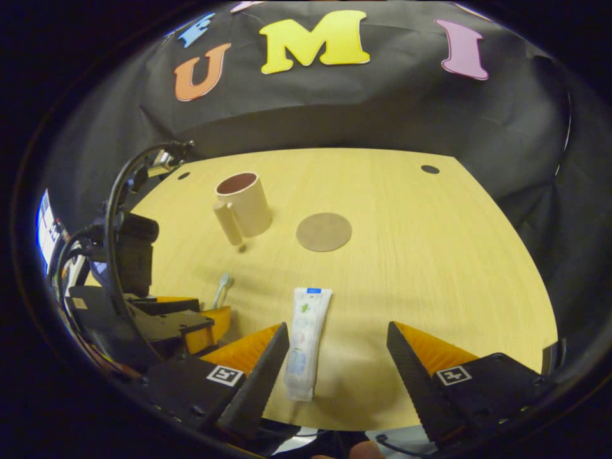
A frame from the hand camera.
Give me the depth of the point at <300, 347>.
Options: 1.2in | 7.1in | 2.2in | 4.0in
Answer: 7.1in
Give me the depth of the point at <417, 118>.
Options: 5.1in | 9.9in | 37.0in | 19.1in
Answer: 19.1in
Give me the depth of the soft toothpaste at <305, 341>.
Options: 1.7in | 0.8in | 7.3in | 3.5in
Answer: 7.3in
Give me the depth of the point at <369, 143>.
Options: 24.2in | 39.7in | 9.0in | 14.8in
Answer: 24.2in
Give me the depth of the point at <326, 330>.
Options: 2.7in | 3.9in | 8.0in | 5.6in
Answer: 8.0in
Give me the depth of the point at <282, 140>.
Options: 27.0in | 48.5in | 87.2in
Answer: 27.0in
